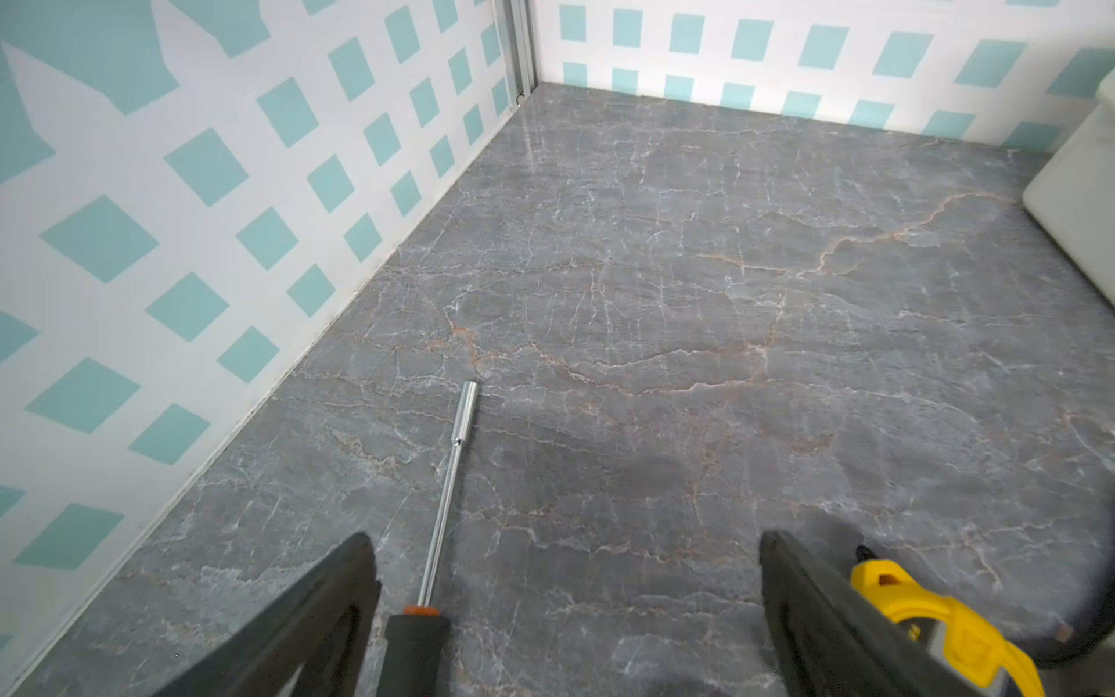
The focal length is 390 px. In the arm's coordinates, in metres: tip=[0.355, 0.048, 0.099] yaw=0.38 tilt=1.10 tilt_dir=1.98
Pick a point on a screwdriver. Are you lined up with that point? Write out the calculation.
Screwdriver: pixel (450, 475)
Spot straight below the gripper: (578, 595)
Error right in the picture ≈ -0.061 m
Error up in the picture ≈ 0.047 m
Picture right, in the arm's axes = (cos(yaw), sin(yaw)) = (cos(0.38), sin(0.38)) = (0.929, 0.371)
Picture up, in the arm's axes = (-sin(yaw), cos(yaw)) = (-0.371, 0.929)
Move = error right × picture right + error up × picture up = -0.061 × (0.929, 0.371) + 0.047 × (-0.371, 0.929) = (-0.074, 0.021) m
Target = tip + move = (0.355, 0.048) + (-0.074, 0.021) = (0.281, 0.069) m
Distance to move = √((-0.074)² + 0.021²) = 0.077 m
Lined up (within 0.02 m)? 0.077 ≥ 0.02, so no
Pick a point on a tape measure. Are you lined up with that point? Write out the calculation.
Tape measure: pixel (930, 616)
Spot straight below the gripper: (578, 595)
Error right in the picture ≈ 0.120 m
Error up in the picture ≈ -0.010 m
Picture right, in the arm's axes = (cos(yaw), sin(yaw)) = (cos(0.38), sin(0.38)) = (0.929, 0.371)
Picture up, in the arm's axes = (-sin(yaw), cos(yaw)) = (-0.371, 0.929)
Move = error right × picture right + error up × picture up = 0.120 × (0.929, 0.371) + (-0.010) × (-0.371, 0.929) = (0.115, 0.035) m
Target = tip + move = (0.355, 0.048) + (0.115, 0.035) = (0.470, 0.083) m
Distance to move = √(0.115² + 0.035²) = 0.120 m
Lined up (within 0.02 m)? 0.120 ≥ 0.02, so no
